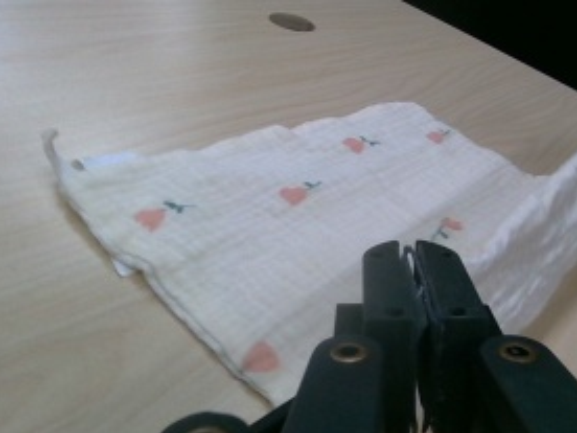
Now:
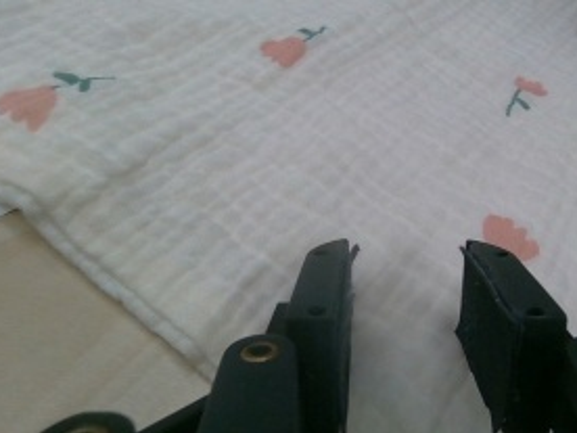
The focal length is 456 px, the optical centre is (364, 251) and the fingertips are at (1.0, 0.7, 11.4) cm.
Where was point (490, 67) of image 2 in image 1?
[427, 211]
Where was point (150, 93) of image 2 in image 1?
[213, 215]
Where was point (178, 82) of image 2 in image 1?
[230, 210]
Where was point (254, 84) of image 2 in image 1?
[272, 214]
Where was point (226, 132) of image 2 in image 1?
[252, 240]
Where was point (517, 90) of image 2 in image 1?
[441, 226]
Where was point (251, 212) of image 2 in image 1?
[260, 284]
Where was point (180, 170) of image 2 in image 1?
[224, 258]
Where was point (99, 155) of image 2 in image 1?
[183, 247]
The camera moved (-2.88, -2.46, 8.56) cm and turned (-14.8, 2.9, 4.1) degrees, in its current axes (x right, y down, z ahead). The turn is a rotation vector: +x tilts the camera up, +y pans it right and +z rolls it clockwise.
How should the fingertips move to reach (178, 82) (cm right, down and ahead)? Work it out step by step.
Same point in image 1: (230, 210)
Lens distortion: small, but the point shifts too little to triangulate reliably
Depth ≈ 13.9 cm
Right of the camera = (x − centre x) × depth / focal length = (178 − 364) × 13.9 / 456 = -5.7 cm
Down from the camera = (y − centre y) × depth / focal length = (82 − 251) × 13.9 / 456 = -5.2 cm
Offset = (right, down, depth) − fingertips = (-5.7, -5.2, 13.9) − (1.0, 0.7, 11.4) = (-6.7, -5.9, 2.5) cm
Between the fingers? no
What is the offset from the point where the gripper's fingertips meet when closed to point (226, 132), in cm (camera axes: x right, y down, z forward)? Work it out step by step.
Same point in image 1: (252, 240)
Lens distortion: small
With the camera's turn undone = (252, 240) rotated by (14.8, -2.9, -4.1) degrees = (217, 127)
Shift in x = 217 − 226 = -9 px, too small to triangulate
Depth ≈ 12.5 cm
Right of the camera = (x − centre x) × depth / focal length = (226 − 364) × 12.5 / 456 = -3.8 cm
Down from the camera = (y − centre y) × depth / focal length = (132 − 251) × 12.5 / 456 = -3.3 cm
Offset = (right, down, depth) − fingertips = (-3.8, -3.3, 12.5) − (1.0, 0.7, 11.4) = (-4.8, -4.0, 1.1) cm
Between the fingers? no
